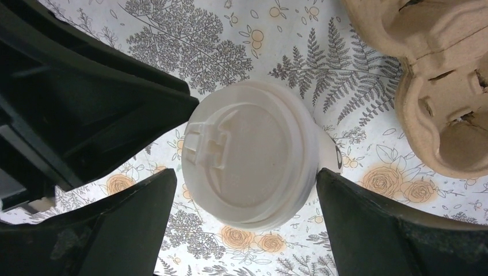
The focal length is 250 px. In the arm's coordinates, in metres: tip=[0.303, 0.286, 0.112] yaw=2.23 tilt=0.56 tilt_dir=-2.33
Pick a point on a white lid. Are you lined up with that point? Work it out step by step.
White lid: pixel (250, 160)
Going straight down, the gripper lands at: (245, 171)
Gap right in the picture ≈ 0.004 m
Gap up in the picture ≈ 0.012 m
Picture right, in the arm's axes = (cos(yaw), sin(yaw)) = (cos(2.23), sin(2.23)) = (-0.612, 0.790)
Picture up, in the arm's axes = (-sin(yaw), cos(yaw)) = (-0.790, -0.612)
Move = gap right × picture right + gap up × picture up = 0.004 × (-0.612, 0.790) + 0.012 × (-0.790, -0.612) = (-0.012, -0.004) m
Goal = tip + move = (0.303, 0.286) + (-0.012, -0.004) = (0.291, 0.282) m
Length of the move = √((-0.012)² + (-0.004)²) = 0.013 m
Lined up (within 0.02 m)? 0.013 < 0.02, so yes
